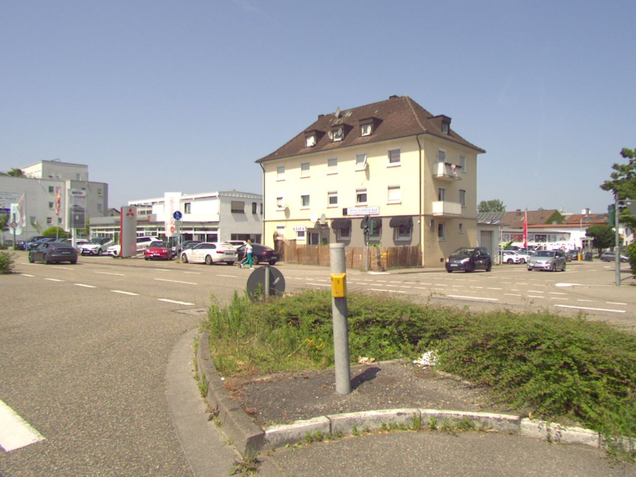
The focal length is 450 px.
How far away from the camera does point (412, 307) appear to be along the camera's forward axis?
37.5 feet

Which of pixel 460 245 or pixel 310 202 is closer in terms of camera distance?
pixel 460 245

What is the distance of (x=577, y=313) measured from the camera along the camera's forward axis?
34.6ft

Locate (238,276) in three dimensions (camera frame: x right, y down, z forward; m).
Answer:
(-4.01, 1.88, 22.83)

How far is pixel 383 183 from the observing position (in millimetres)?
35346

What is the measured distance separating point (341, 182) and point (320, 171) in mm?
2723

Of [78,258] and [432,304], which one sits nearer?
[432,304]

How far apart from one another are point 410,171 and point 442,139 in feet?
11.6

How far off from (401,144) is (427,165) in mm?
2579

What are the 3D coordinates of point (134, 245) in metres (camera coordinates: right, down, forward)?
(-15.55, 0.59, 38.52)

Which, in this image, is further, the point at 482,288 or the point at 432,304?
the point at 482,288

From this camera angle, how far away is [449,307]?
36.8ft

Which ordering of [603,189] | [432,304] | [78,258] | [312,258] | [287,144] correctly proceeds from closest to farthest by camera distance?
1. [432,304]
2. [78,258]
3. [312,258]
4. [603,189]
5. [287,144]

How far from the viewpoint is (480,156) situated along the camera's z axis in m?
39.4

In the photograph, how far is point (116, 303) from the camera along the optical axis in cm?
1096

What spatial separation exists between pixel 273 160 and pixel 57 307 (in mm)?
34924

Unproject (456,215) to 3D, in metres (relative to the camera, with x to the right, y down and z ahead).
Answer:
(10.72, -1.77, 34.69)

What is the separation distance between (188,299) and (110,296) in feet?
7.12

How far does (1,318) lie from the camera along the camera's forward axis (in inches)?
336

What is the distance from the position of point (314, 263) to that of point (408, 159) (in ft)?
34.1

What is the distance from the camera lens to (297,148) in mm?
43699

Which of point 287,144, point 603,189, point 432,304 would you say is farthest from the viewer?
point 287,144

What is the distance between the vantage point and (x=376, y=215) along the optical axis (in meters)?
35.8
